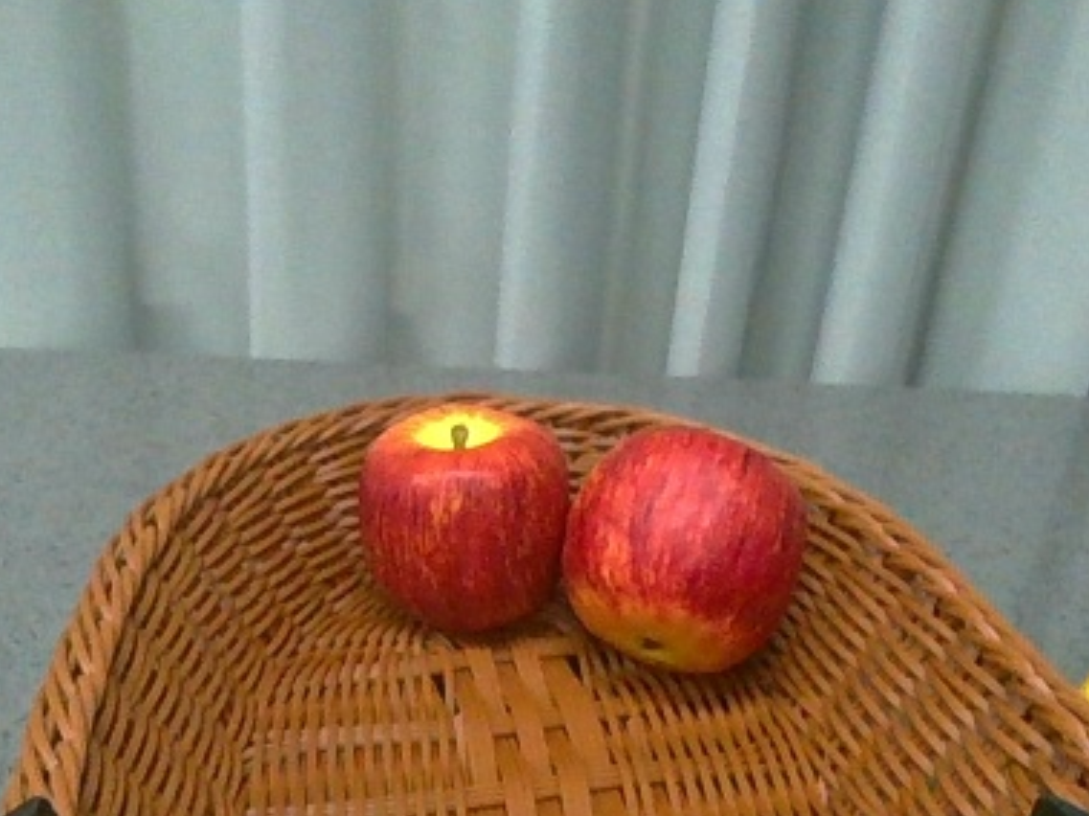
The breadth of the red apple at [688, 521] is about 6.6 centimetres.
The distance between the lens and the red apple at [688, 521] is 31.9 centimetres.
